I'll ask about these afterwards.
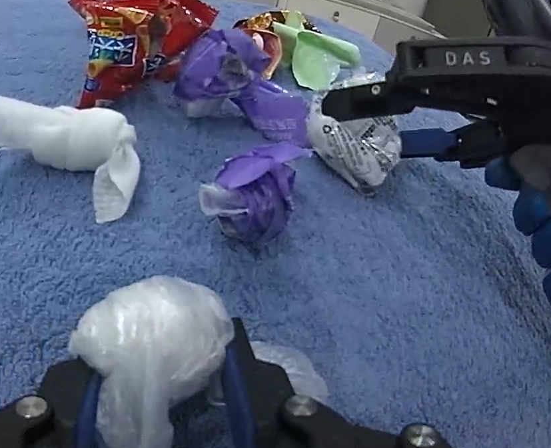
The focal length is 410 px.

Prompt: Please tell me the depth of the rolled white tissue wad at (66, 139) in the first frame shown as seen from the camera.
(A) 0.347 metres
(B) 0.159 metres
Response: B

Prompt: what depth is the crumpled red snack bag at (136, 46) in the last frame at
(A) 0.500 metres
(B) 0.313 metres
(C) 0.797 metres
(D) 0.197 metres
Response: D

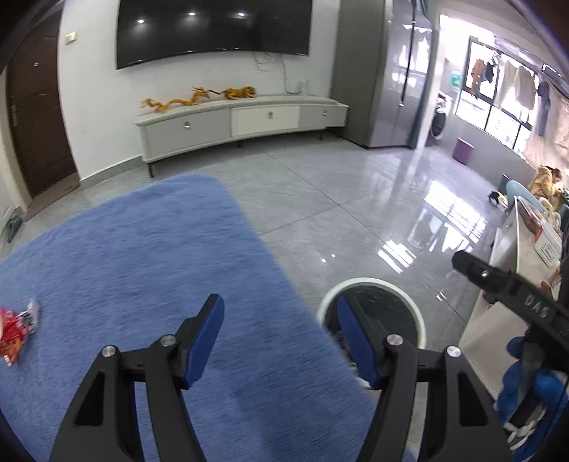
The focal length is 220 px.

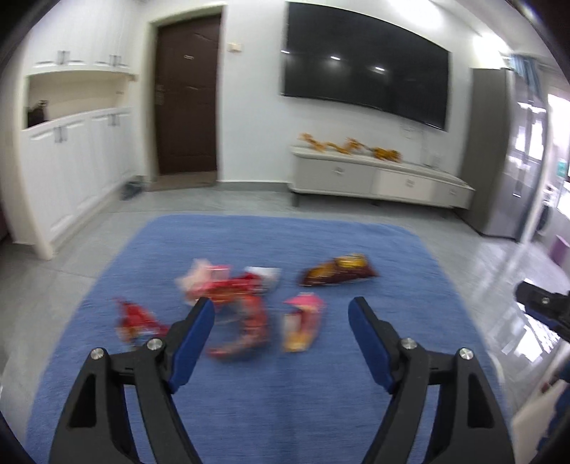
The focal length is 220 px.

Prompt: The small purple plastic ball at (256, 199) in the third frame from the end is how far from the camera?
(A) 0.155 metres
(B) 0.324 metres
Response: A

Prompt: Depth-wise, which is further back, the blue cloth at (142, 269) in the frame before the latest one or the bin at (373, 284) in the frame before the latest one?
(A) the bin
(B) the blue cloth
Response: A

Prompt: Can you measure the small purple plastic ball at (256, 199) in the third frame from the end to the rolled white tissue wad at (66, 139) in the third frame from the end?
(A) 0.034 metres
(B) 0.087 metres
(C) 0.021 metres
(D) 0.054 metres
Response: B

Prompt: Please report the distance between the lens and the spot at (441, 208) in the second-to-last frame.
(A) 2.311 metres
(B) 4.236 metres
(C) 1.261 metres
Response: C

